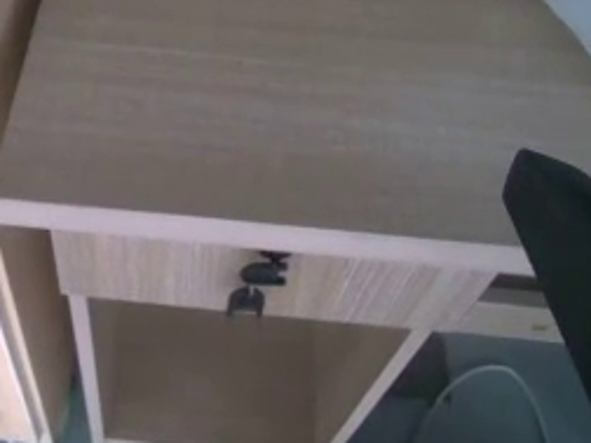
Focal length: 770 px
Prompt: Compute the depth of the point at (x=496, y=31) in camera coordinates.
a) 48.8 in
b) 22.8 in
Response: b

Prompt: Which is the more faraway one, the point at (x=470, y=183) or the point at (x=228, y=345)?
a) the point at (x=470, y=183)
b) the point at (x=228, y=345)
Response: b

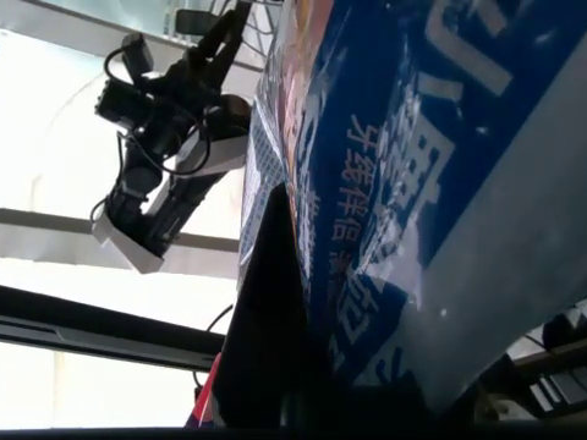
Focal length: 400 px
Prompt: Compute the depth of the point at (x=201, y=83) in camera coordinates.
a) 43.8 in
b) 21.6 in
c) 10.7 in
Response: b

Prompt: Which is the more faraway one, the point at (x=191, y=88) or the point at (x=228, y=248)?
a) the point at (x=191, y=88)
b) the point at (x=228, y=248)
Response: b

